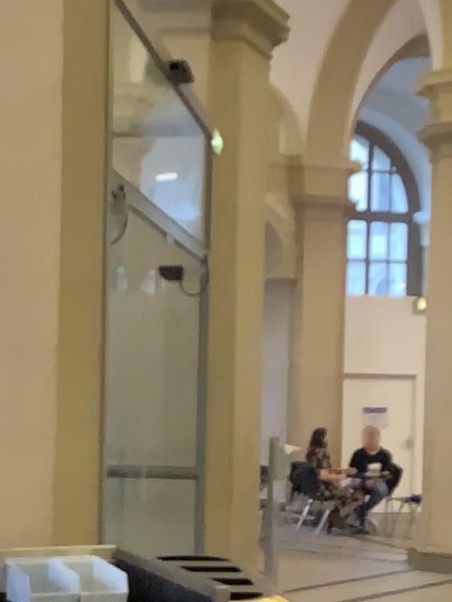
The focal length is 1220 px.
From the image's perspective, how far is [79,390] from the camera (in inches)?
141

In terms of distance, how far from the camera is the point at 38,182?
3.44 meters

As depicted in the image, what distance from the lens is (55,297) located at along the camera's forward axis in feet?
11.4

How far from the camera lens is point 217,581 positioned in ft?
11.7

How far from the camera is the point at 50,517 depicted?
3.43 meters
